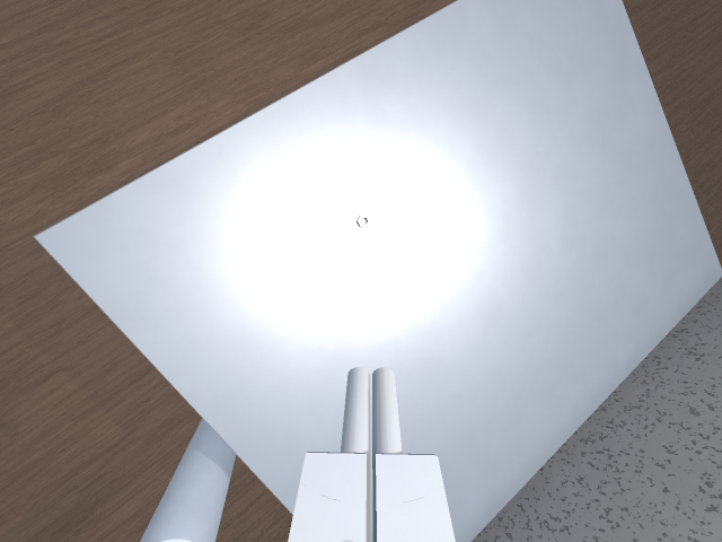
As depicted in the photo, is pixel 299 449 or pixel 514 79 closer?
pixel 299 449

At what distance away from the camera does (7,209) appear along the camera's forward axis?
84.0cm

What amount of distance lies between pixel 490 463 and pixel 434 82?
0.608 m

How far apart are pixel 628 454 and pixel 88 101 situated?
1574 millimetres

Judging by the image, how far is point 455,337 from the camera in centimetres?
44.1

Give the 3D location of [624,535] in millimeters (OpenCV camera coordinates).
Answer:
(354, 356, 379)

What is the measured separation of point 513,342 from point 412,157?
0.343 m

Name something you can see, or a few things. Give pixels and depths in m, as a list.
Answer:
- nut (367, 219): 0.386 m

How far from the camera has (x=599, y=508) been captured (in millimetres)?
415

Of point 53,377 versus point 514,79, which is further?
point 53,377

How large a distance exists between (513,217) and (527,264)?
83 mm

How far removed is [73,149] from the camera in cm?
87.4

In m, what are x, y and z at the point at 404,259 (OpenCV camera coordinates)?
(0.063, -0.017, 0.411)

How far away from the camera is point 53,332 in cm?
88.5

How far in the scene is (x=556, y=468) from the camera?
48.7cm

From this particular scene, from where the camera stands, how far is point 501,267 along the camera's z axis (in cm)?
45.6

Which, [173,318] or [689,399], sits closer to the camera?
[173,318]

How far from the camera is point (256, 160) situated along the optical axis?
1.154ft
